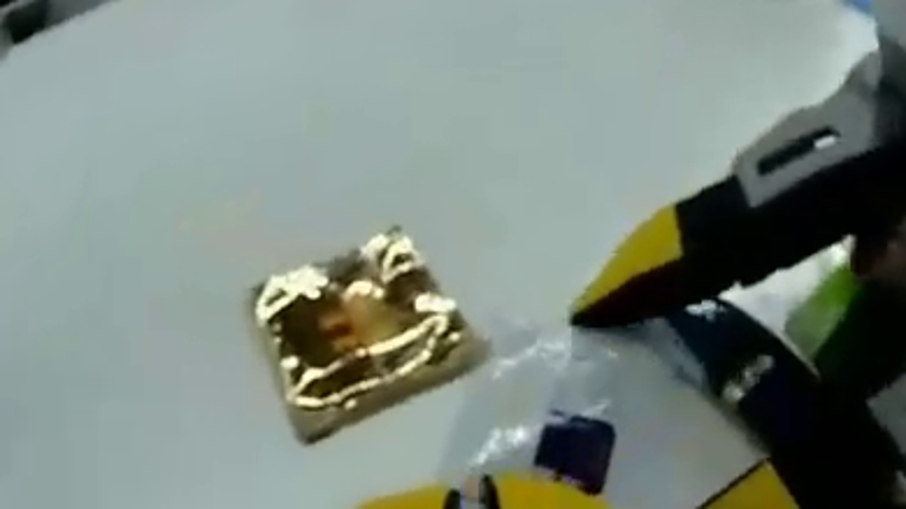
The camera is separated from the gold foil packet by 6 inches.
